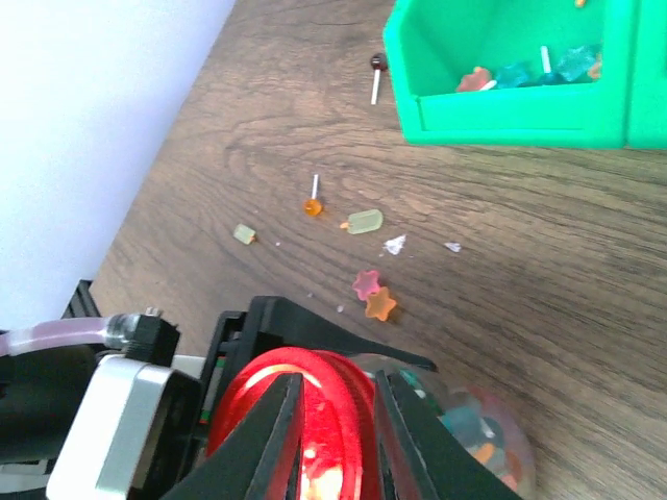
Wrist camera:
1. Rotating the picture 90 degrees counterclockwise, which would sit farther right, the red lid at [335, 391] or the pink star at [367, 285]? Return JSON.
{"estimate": "the red lid"}
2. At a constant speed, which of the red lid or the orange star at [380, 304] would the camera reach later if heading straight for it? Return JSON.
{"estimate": "the orange star"}
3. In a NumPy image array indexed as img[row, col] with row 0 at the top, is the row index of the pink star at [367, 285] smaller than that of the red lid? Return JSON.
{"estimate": "yes"}
